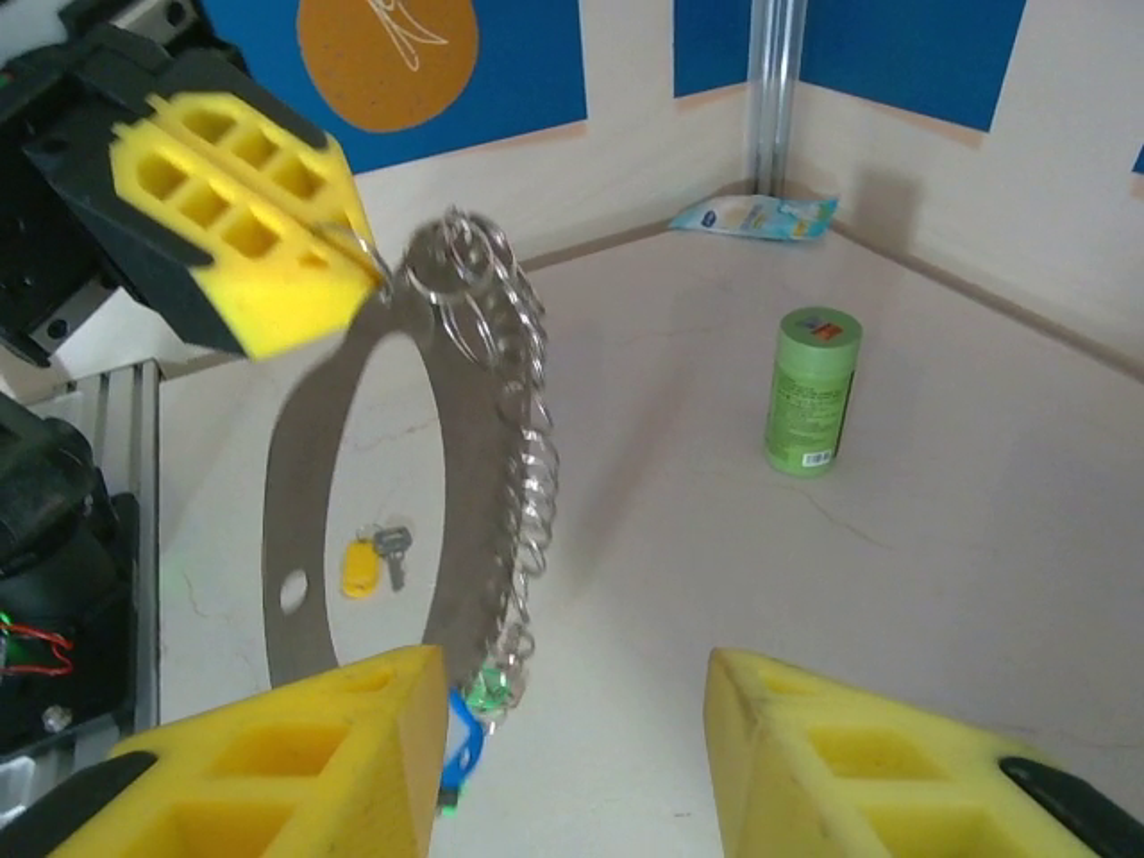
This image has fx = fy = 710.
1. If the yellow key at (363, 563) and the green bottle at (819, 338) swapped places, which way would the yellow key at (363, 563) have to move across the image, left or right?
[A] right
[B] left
A
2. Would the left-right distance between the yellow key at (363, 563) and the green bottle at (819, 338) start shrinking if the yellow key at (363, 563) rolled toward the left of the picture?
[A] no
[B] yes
A
